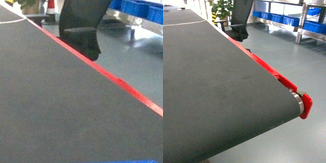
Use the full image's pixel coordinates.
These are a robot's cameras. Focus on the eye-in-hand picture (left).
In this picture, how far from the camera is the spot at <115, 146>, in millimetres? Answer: 646 millimetres.
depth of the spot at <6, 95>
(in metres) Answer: 0.811 metres.
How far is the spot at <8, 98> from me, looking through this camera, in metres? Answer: 0.797 metres.
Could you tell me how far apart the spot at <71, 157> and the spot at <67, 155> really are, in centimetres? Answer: 1.1 centimetres.
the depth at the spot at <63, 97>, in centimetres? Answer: 83.8 centimetres.
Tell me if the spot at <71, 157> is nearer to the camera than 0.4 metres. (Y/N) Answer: N.
